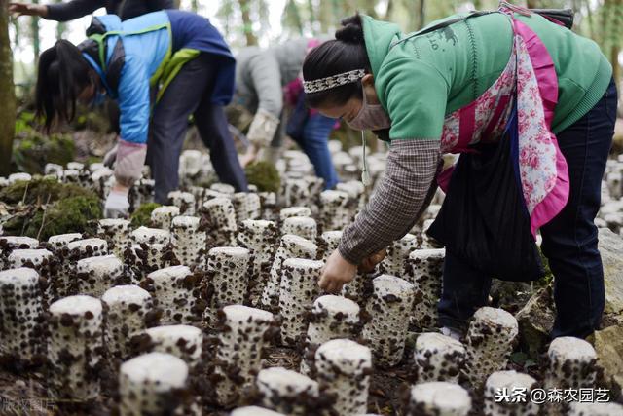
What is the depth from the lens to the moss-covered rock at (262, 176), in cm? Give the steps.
Edge pixels: (246, 176), (280, 176)
Actual span parallel to the image plane ~ 32.5 cm
Span in the image = 280 - 246 = 34 px
Focal length ~ 580 px
Depth = focal length * actual span / span in the image = 580 * 32.5 / 34 = 554.4 cm
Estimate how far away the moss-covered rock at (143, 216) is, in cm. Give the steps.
Edge pixels: (132, 227), (160, 205)
Actual span parallel to the image plane ~ 23.1 cm
Span in the image = sqrt((160 - 132)**2 + (227 - 205)**2) = 36 px
Depth = focal length * actual span / span in the image = 580 * 23.1 / 36 = 372.2 cm
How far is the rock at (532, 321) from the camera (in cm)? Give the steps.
Edge pixels: (532, 294), (538, 356)
Actual span parallel to the image plane ~ 28.3 cm
Span in the image = sqrt((538 - 532)**2 + (356 - 294)**2) = 62 px
Depth = focal length * actual span / span in the image = 580 * 28.3 / 62 = 264.7 cm
